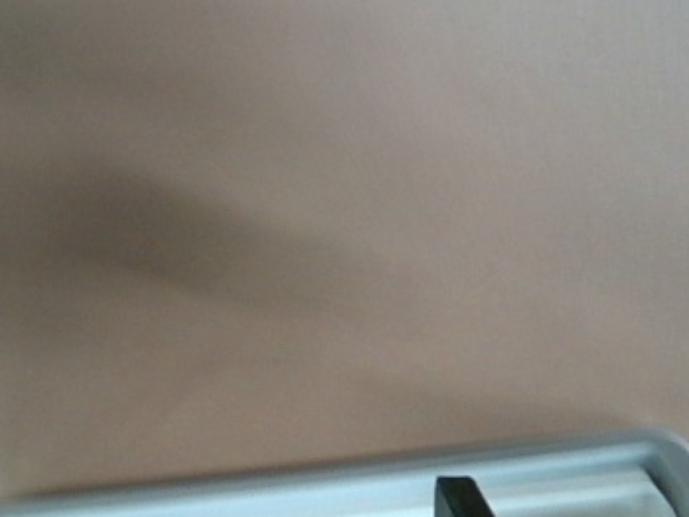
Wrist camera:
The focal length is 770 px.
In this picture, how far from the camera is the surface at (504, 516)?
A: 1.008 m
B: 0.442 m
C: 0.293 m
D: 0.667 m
C
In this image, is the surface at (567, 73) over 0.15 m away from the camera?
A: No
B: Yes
B
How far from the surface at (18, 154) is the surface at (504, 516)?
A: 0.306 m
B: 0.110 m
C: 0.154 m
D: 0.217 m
D
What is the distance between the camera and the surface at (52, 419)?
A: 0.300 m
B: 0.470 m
A
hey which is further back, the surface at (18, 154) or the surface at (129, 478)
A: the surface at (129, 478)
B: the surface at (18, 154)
A
